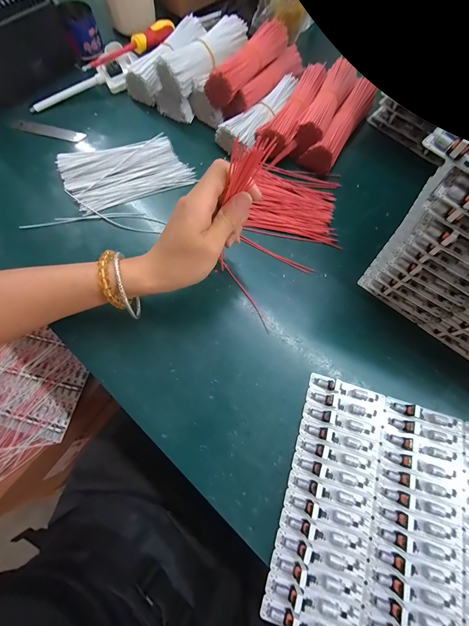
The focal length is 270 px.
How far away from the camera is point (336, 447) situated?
24.8 cm

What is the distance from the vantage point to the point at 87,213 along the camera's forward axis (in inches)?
12.90

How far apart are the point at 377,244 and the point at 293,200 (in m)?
0.115

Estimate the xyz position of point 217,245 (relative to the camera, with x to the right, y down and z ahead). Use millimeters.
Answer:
(-14, -56, 220)

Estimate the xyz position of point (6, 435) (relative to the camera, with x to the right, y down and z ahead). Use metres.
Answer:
(-0.428, 0.229, 0.502)

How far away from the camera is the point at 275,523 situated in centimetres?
22.8

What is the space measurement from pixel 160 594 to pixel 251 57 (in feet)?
2.072

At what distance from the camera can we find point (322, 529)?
0.226 metres

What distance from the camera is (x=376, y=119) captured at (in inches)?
15.46

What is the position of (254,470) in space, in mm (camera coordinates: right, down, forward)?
(18, 142, 242)

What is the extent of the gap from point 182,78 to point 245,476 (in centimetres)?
45.5

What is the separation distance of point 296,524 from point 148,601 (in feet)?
0.612

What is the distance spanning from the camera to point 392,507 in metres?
0.231

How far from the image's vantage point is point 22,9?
324 mm

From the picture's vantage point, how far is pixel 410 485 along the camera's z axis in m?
0.229

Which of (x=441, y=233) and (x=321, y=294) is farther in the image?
(x=321, y=294)

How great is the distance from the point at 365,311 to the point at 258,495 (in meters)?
0.215

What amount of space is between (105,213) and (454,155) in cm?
34.7

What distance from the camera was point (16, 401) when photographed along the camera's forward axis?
1.695 feet

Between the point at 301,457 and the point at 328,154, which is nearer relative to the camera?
the point at 301,457

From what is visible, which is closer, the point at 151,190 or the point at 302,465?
the point at 302,465
